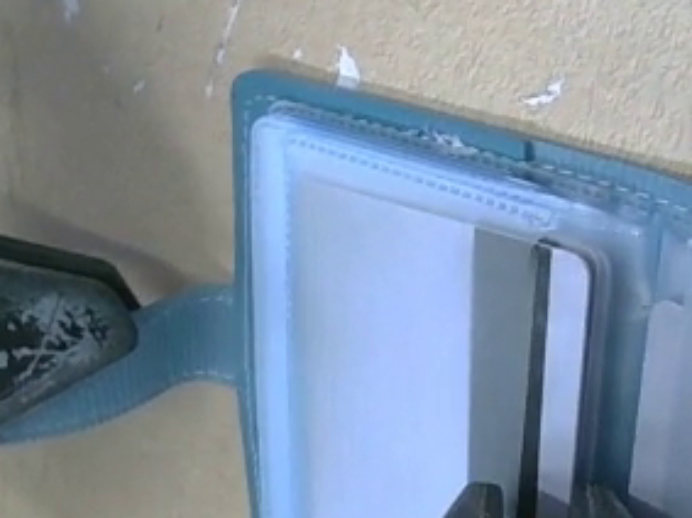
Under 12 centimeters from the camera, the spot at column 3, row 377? no
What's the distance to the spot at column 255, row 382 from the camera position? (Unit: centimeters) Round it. Roughly 20 centimeters.
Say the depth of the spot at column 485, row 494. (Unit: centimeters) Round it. That's 13 centimeters.
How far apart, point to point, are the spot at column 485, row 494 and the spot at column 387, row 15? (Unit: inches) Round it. About 3 inches, straight-line.
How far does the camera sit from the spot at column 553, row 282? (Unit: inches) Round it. Close to 5 inches.
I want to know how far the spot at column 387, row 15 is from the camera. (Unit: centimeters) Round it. 16 centimeters or so.
